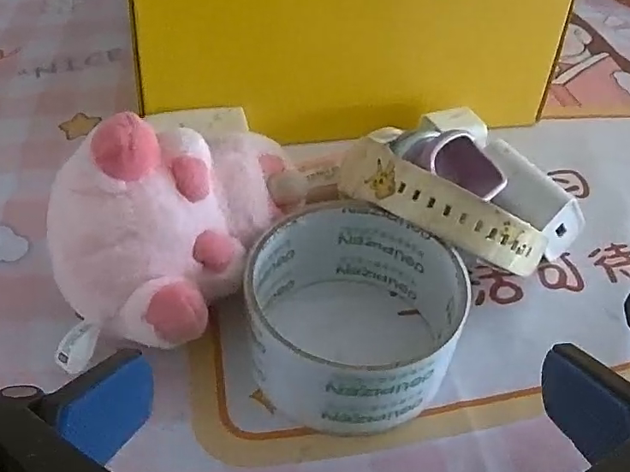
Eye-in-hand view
Suppose the image were accidentally flipped left-to-right. On which side of centre would the plush toy at [151, 221] then be, right or left?
A) right
B) left
Answer:
A
If the photo were cut vertically halfway between the plush toy at [151, 221] and the tape roll at [356, 302], would the plush toy at [151, 221] be on the left or right piece?
A) left
B) right
Answer:
A
